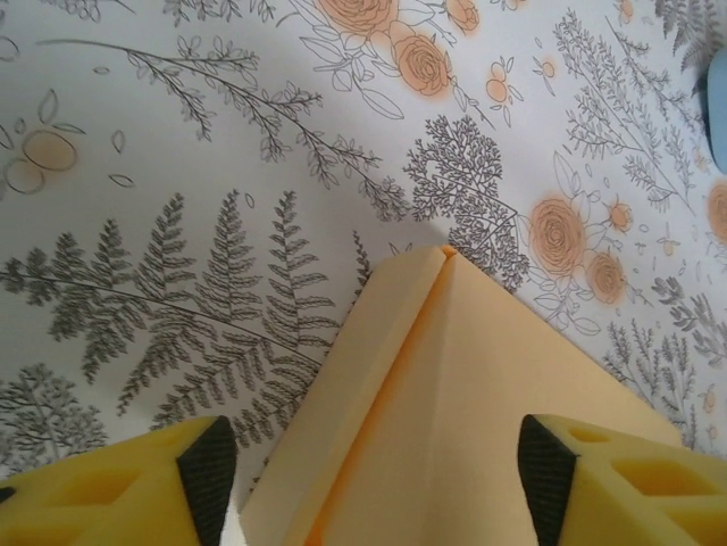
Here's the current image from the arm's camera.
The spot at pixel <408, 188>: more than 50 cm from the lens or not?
No
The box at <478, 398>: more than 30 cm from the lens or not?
No
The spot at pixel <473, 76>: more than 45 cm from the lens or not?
No
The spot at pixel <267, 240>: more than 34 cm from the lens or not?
No
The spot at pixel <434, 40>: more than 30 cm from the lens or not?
No
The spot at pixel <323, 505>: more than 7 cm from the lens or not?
Yes
